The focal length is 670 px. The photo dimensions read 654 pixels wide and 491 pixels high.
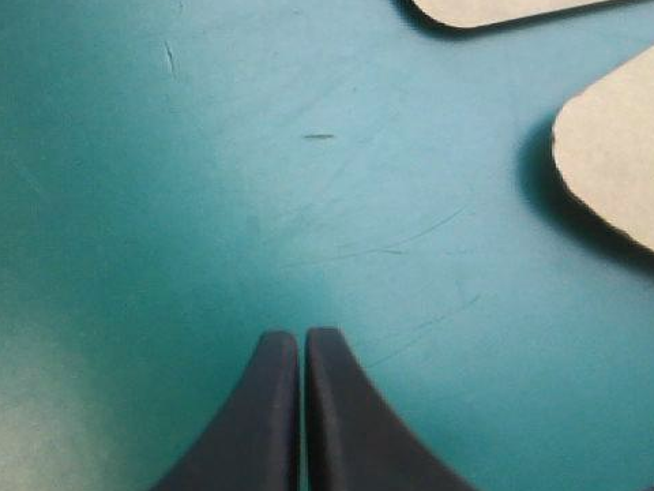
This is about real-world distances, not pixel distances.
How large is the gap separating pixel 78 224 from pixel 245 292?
52 millimetres

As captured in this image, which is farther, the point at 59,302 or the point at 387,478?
the point at 59,302

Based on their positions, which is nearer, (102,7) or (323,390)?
(323,390)

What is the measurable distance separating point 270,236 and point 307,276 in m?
0.02

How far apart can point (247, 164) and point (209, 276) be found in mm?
34

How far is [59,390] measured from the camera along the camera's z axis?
0.618 feet

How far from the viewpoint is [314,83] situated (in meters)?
0.20

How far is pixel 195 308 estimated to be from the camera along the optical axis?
0.19 meters

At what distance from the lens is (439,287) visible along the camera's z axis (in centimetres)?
19.7

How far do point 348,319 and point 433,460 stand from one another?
0.12 meters

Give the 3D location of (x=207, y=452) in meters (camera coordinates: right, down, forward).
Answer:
(-0.014, 0.024, 0.080)

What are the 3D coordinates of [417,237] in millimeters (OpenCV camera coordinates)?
(26, -2, 197)

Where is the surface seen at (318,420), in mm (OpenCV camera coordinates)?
(-1, 24, 94)

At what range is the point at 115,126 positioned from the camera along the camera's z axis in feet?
0.64

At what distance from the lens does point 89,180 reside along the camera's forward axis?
193mm

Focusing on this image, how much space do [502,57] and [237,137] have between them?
0.08m

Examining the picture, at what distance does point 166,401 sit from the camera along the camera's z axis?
0.19 m

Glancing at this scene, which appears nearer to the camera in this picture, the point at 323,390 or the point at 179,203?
the point at 323,390

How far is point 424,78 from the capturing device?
0.659 feet

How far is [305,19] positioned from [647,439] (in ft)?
0.51

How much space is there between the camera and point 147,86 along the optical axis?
0.643ft
